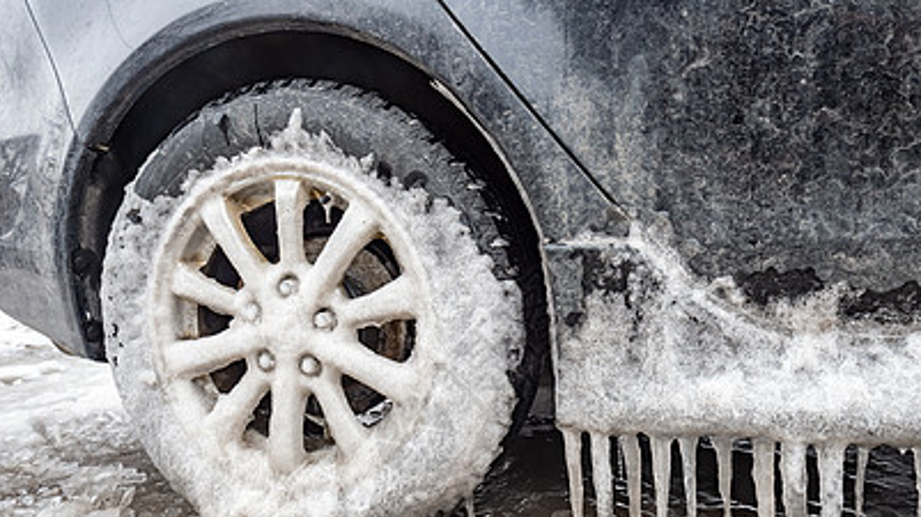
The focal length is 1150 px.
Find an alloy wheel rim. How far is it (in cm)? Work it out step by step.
Pixel: (290, 313)
Edge pixels: (253, 161), (327, 458)
Size in the image = √((327 − 253)² + (458 − 161)²) = 306 px
Actual size ≈ 44.2 cm
Depth = focal length × actual size ÷ size in the image = 1150 × 44.2 ÷ 306 = 166.1 cm
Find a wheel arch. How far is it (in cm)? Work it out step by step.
Pixel: (240, 67)
Edge pixels: (83, 136), (474, 118)
Size in the image = √((474 − 83)² + (136 − 118)²) = 391 px
Actual size ≈ 57.1 cm
Depth = focal length × actual size ÷ size in the image = 1150 × 57.1 ÷ 391 = 167.9 cm
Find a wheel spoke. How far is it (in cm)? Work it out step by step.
Pixel: (288, 421)
Edge pixels: (285, 469), (288, 366)
Size in the image = √((288 − 285)² + (469 − 366)²) = 103 px
Actual size ≈ 14.9 cm
Depth = focal length × actual size ÷ size in the image = 1150 × 14.9 ÷ 103 = 166.4 cm
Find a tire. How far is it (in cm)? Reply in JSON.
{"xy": [311, 311], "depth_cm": 161.9}
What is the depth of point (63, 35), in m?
1.74
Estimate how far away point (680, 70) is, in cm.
137.8
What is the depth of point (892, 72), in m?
1.31
